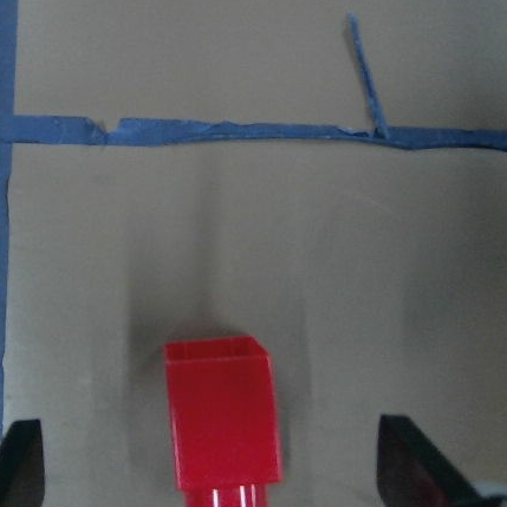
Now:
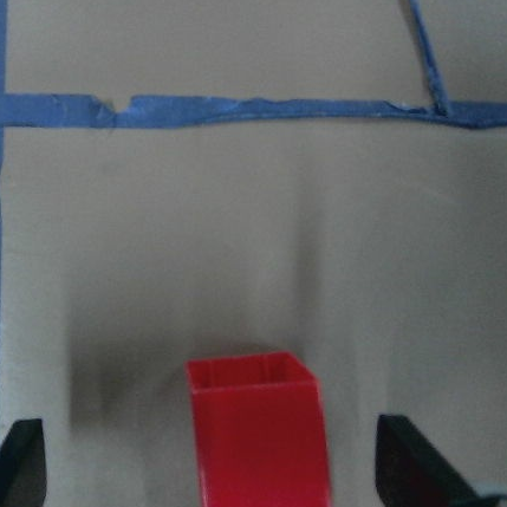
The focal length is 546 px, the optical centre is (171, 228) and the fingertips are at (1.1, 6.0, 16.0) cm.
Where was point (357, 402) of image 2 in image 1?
[310, 380]
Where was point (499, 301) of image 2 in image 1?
[429, 296]
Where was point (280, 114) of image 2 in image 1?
[245, 135]
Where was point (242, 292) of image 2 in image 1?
[213, 285]
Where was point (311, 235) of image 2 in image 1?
[270, 238]
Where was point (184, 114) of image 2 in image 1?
[165, 134]
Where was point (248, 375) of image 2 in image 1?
[215, 353]
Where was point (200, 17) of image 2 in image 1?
[178, 52]
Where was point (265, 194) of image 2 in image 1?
[232, 203]
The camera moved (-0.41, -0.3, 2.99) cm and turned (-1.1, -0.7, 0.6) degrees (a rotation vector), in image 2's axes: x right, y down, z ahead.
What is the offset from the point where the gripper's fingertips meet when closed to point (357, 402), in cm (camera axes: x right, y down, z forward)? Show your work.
Match in image 1: (310, 380)
Lens distortion: small
With the camera's turn undone = (310, 380) rotated by (1.1, 0.7, -0.6) degrees = (318, 368)
Shift in x = 318 - 357 = -39 px
Pixels from centre = 318 - 171 = 147 px
Depth = (focal length * move right - pixels from centre * move ahead) / shift = (546 * (-0.41) - 147 * 2.99) / (-39) = (-223.86 - 439.53) / (-39) = -663.39 / (-39) = 17.0 cm
Right of the camera = (x - centre x) * depth / focal length = (357 - 171) * 17.0 / 546 = 5.8 cm
Down from the camera = (y - centre y) * depth / focal length = (402 - 228) * 17.0 / 546 = 5.4 cm
From the fingertips = (right, down, depth) - fingertips = (5.8, 5.4, 17.0) - (1.1, 6.0, 16.0) = (4.7, -0.6, 1.0) cm
Is that point where the fingertips would close? maybe
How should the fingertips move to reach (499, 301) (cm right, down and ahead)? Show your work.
Match in image 1: (429, 296)
Lens distortion: small
With the camera's turn undone = (429, 296) rotated by (1.1, 0.7, -0.6) degrees = (437, 283)
Shift in x = 437 - 499 = -62 px
Pixels from centre = 437 - 171 = 266 px
Depth = (focal length * move right - pixels from centre * move ahead) / shift = (546 * (-0.41) - 266 * 2.99) / (-62) = (-223.86 - 795.34) / (-62) = -1019.2 / (-62) = 16.4 cm
Right of the camera = (x - centre x) * depth / focal length = (499 - 171) * 16.4 / 546 = 9.9 cm
Down from the camera = (y - centre y) * depth / focal length = (301 - 228) * 16.4 / 546 = 2.2 cm
From the fingertips = (right, down, depth) - fingertips = (9.9, 2.2, 16.4) - (1.1, 6.0, 16.0) = (8.8, -3.8, 0.4) cm
Is that point where the fingertips would close? no
